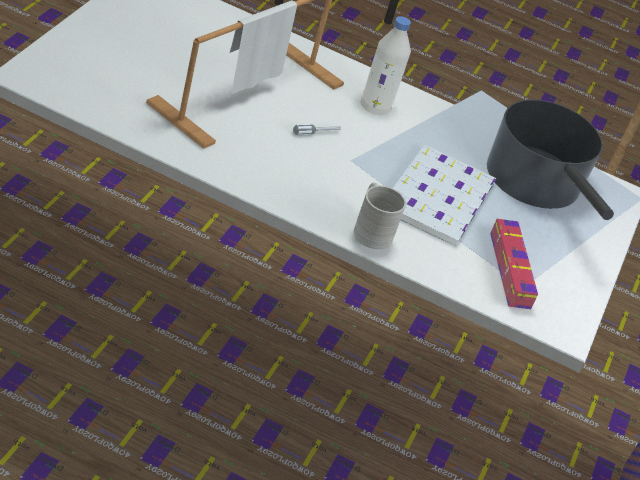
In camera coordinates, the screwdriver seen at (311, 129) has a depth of 2.42 m.
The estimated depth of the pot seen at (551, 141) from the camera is 2.55 m.
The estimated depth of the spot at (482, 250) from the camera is 2.29 m.
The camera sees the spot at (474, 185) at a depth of 2.41 m.
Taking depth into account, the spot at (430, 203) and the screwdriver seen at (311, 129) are 0.28 m apart.
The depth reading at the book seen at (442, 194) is 2.36 m.
